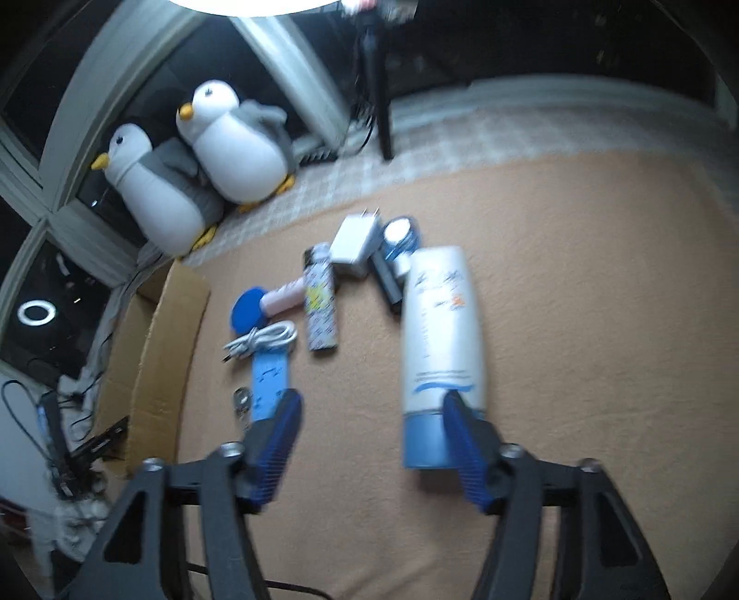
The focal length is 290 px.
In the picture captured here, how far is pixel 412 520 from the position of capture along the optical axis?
0.14 m

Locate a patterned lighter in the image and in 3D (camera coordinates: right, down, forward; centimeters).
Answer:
(321, 305), at (-3.7, -1.2, 21.2)

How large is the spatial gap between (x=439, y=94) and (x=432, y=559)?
1.692 ft

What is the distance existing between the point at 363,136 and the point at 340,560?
0.48 m

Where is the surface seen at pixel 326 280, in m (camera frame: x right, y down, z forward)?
(-0.034, -0.031, 0.215)

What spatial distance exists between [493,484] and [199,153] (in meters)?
0.46

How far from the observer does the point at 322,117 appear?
329 millimetres

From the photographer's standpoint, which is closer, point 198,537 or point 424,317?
point 424,317

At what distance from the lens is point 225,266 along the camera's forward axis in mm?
341

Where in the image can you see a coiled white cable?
(263,342)

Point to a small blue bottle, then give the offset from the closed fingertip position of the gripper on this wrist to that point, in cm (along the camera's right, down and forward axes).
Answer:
(402, 238), offset (2.3, -10.0, 8.3)

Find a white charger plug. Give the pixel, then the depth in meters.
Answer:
(354, 245), 0.220 meters

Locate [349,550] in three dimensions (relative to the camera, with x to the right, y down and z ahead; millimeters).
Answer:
(-14, 149, 140)

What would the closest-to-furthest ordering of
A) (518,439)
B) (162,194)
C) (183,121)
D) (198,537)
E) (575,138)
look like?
(518,439), (198,537), (575,138), (183,121), (162,194)

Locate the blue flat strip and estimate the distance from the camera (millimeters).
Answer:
[270, 383], 215 millimeters

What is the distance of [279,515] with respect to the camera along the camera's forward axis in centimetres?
16.8

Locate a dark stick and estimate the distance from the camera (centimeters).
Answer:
(386, 282), 20.2 centimeters

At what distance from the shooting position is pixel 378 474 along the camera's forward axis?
0.521 feet

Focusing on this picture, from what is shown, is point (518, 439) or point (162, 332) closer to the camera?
point (518, 439)

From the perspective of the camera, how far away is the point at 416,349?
14.8 cm

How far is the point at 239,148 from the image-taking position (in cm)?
29.7

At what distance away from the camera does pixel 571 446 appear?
120 millimetres

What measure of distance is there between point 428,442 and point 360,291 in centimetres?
13.7
